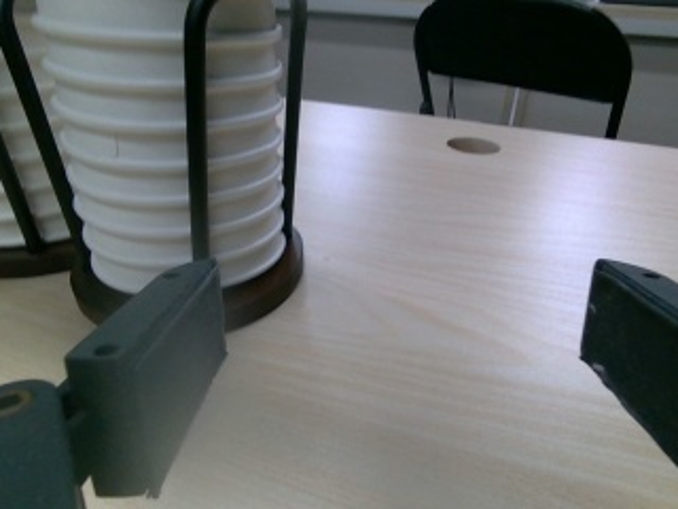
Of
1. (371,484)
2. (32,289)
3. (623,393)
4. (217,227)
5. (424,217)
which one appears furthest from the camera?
(424,217)

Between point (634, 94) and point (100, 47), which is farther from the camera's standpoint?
point (634, 94)

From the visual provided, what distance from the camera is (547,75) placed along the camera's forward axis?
866 mm

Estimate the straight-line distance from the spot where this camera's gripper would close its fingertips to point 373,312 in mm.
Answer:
95

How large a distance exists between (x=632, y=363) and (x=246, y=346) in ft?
0.465

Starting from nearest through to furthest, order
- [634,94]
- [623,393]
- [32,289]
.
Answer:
[623,393] → [32,289] → [634,94]

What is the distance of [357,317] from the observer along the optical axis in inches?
8.01

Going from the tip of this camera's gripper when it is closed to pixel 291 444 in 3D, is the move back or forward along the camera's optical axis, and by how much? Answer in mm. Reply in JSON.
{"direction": "forward", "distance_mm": 36}

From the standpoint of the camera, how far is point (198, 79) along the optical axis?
144 millimetres

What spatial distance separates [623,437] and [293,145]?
17.1cm

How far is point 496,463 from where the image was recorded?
5.51 inches

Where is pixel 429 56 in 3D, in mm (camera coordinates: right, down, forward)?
(197, -432, 993)

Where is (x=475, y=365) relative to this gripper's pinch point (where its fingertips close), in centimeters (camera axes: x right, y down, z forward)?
(3.8, 3.5, 6.4)

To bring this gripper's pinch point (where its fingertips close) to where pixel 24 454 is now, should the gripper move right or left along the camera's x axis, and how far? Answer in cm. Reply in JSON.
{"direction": "left", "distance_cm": 5.1}

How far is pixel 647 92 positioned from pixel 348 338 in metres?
1.467

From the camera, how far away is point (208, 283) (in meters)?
0.093

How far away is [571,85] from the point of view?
0.857 m

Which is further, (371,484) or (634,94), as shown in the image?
(634,94)

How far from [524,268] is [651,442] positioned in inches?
4.25

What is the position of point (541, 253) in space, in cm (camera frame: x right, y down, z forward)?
(11.3, -0.1, 25.1)

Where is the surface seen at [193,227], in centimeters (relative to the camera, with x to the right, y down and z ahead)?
(-5.2, -1.0, 16.9)

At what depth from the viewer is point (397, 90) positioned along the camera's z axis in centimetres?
157.5

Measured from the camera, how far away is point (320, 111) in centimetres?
50.3

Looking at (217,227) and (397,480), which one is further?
(217,227)

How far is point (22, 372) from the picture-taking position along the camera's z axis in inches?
6.93

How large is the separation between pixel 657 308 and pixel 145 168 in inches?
5.97

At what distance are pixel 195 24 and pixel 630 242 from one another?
0.257 m
